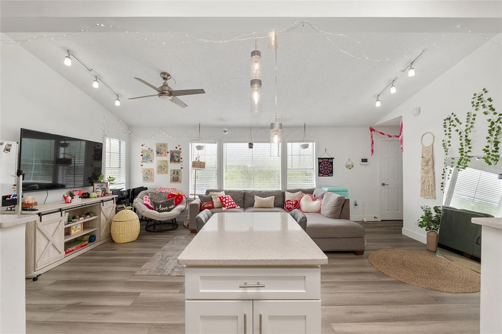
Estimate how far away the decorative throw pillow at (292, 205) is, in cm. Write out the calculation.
Edge pixels: (284, 205), (299, 205)
Real span ~ 31.6 cm
Apparent span = 299 - 284 = 15 px
Focal length ~ 200 px
Depth = focal length * real span / apparent span = 200 * 31.6 / 15 = 421.3 cm
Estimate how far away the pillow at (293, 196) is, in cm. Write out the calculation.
Edge pixels: (284, 194), (302, 194)
Real span ~ 37.8 cm
Apparent span = 302 - 284 = 18 px
Depth = focal length * real span / apparent span = 200 * 37.8 / 18 = 420.0 cm
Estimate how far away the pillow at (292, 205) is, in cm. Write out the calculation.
Edge pixels: (284, 205), (299, 205)
Real span ~ 31.4 cm
Apparent span = 299 - 284 = 15 px
Depth = focal length * real span / apparent span = 200 * 31.4 / 15 = 418.7 cm
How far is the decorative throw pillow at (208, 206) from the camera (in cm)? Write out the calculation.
Edge pixels: (200, 206), (214, 204)
Real span ~ 29.5 cm
Apparent span = sqrt((214 - 200)**2 + (206 - 204)**2) = 14 px
Depth = focal length * real span / apparent span = 200 * 29.5 / 14 = 421.4 cm
